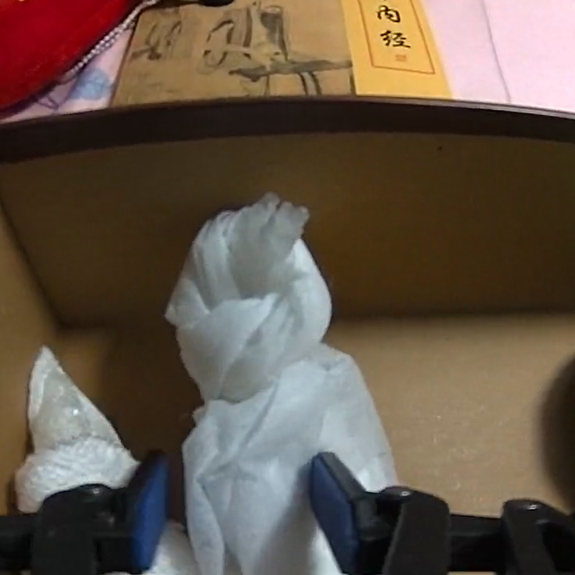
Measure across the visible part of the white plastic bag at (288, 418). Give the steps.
Real size ≈ 4.8 cm
Edges: (194, 428), (375, 410)
Size in pixels = √((375 − 194)² + (428 − 410)²) = 182 px
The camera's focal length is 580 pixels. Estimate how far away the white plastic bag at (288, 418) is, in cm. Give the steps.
Depth = focal length × real size / size in pixels = 580 × 4.8 / 182 = 15.3 cm
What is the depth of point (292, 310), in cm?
14.8
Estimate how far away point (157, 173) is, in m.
0.158
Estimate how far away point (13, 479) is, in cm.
17.2
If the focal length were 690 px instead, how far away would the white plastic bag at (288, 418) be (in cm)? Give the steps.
Depth = focal length × real size / size in pixels = 690 × 4.8 / 182 = 18.2 cm
